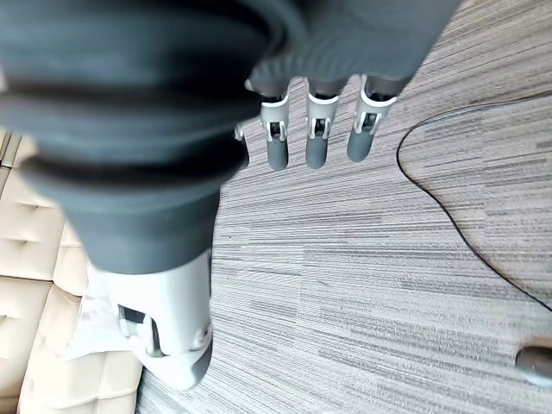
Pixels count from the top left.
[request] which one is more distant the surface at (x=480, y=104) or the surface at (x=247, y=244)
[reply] surface at (x=247, y=244)
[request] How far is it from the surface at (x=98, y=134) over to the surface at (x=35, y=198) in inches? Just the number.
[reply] 76
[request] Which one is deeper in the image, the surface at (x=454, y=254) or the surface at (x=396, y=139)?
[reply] surface at (x=396, y=139)
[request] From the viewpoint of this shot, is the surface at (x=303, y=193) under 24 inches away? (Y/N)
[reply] N
